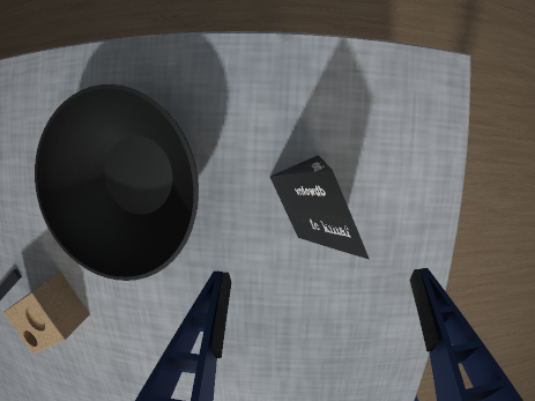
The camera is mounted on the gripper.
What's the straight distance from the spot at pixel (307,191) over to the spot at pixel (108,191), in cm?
Roughly 15 cm
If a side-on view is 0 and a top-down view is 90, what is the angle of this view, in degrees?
Roughly 76°
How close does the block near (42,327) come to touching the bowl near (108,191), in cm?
Roughly 7 cm
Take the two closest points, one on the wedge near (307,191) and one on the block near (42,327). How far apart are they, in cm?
Roughly 20 cm
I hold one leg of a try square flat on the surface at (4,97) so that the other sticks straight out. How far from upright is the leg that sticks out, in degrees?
Roughly 0°
